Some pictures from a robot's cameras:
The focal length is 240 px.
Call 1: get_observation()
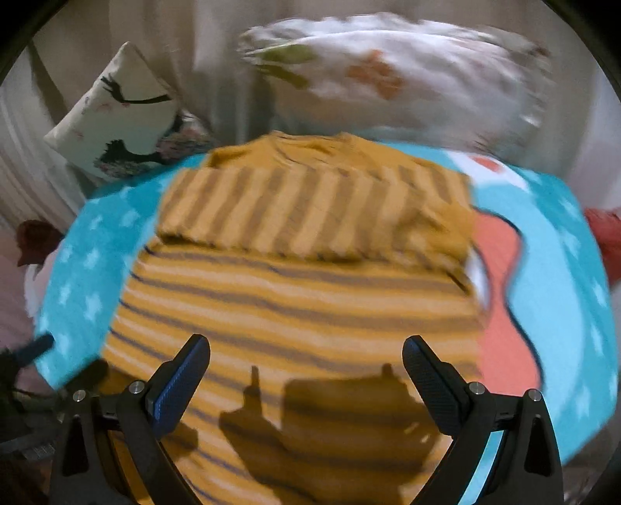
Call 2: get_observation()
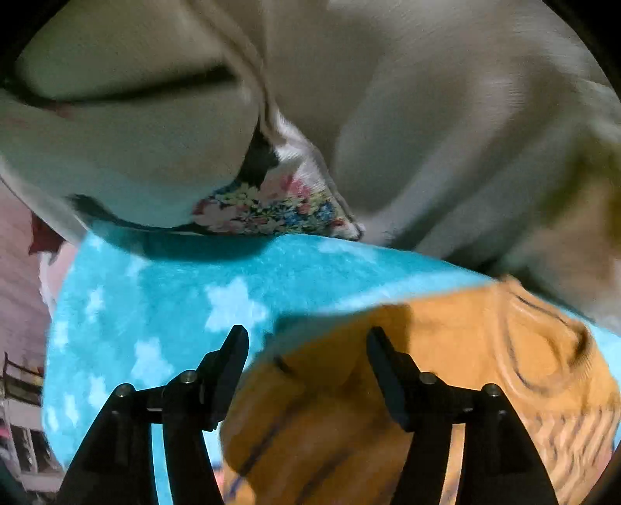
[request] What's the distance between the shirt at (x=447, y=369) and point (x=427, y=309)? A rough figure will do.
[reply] Around 2in.
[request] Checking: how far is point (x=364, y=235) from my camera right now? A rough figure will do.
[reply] Around 9in.
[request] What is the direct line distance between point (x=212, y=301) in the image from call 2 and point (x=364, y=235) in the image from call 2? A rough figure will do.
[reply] Around 6in.
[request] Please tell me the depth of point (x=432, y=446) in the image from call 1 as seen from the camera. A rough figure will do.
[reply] Around 5in.
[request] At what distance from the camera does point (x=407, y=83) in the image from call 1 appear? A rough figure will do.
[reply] Around 9in.
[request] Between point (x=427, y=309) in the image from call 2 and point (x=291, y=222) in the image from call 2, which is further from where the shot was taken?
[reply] Point (x=291, y=222) in the image from call 2.
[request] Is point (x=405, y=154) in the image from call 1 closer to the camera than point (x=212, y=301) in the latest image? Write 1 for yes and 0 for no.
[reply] 0
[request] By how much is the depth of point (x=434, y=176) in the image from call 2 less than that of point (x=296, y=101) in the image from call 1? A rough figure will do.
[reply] 6in.
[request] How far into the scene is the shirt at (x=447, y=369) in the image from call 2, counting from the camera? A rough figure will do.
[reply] Around 5in.
